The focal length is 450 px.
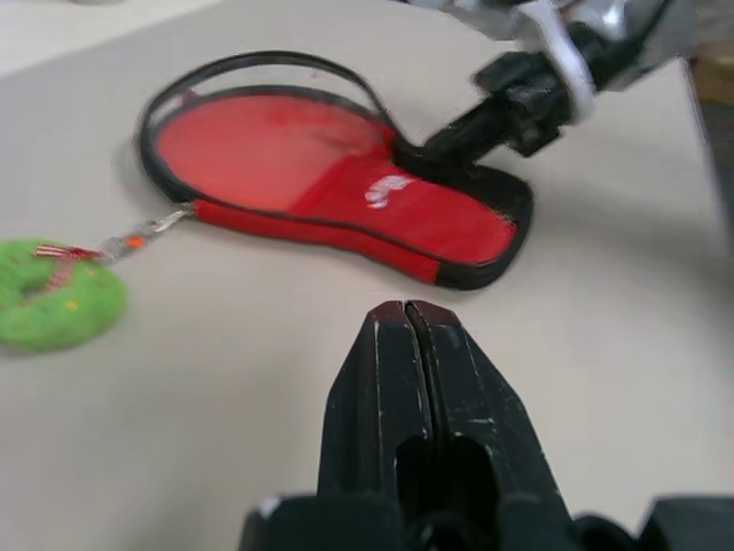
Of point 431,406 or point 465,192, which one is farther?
point 465,192

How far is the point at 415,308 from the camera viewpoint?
3.38 inches

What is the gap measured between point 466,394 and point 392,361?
1.2 cm

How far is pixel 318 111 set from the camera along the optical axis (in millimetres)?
366

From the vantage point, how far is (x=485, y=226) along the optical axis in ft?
0.900

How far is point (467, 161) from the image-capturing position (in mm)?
300

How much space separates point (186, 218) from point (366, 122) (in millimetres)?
166

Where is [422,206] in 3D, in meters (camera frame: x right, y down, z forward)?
(0.035, -0.045, 0.283)

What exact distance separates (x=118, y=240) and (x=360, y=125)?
0.197 meters

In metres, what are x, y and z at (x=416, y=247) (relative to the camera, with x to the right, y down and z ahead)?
(0.027, -0.016, 0.250)

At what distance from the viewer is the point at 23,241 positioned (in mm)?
235

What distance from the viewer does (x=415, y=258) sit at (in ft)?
0.812

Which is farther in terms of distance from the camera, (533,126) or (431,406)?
(533,126)

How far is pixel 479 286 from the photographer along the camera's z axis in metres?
0.249

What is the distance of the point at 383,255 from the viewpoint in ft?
0.835

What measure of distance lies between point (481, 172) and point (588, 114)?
77 millimetres

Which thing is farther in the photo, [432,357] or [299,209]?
[299,209]

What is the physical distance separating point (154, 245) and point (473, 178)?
20.7cm

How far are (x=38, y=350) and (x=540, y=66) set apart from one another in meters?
0.294

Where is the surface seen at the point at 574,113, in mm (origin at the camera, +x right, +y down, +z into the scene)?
(121, -96, 261)

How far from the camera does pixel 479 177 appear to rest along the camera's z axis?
0.313 meters
